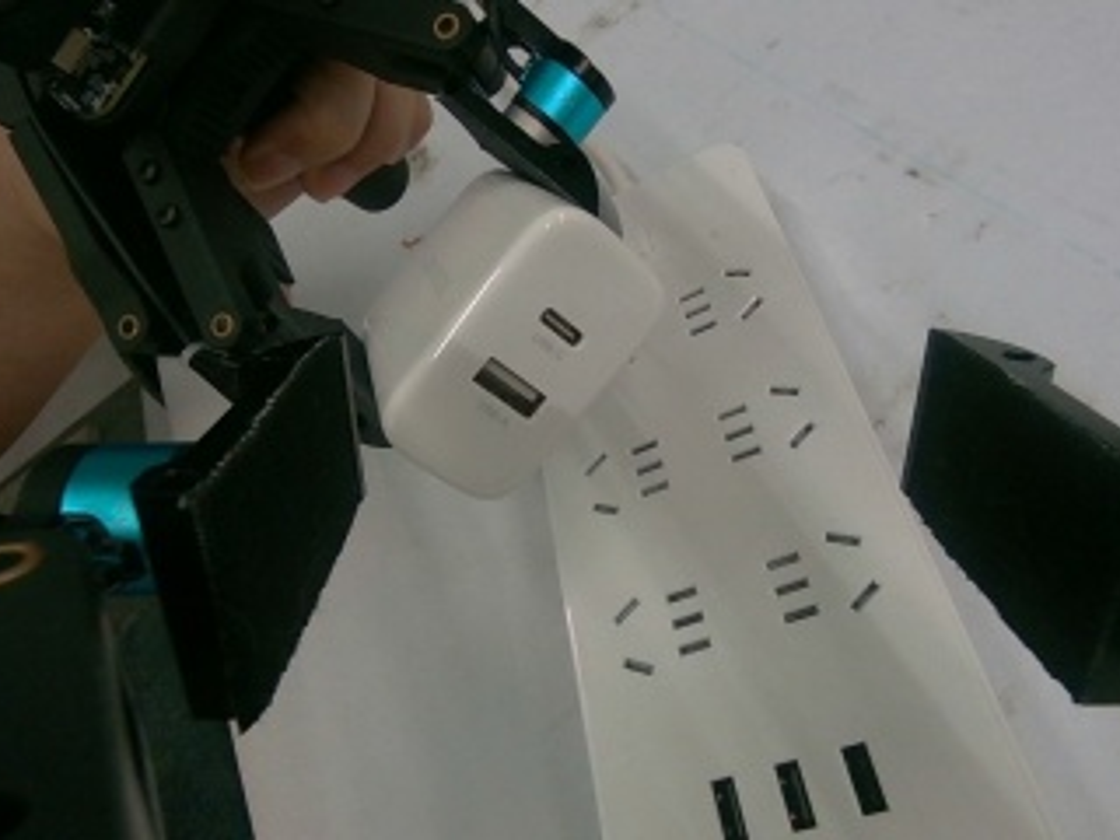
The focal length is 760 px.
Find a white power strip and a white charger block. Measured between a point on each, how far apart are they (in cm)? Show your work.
White power strip: at (792, 715), depth ≈ 15.9 cm
White charger block: at (516, 313), depth ≈ 11.7 cm
Difference across the image ≈ 9.5 cm
Depth difference = 15.9 - 11.7 = 4.2 cm
Distance = √(difference across the image² + depth difference²) = √(9.5² + 4.2²) = 10.4 cm
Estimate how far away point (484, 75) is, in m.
0.145
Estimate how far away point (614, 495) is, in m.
0.203
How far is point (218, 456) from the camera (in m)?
0.075
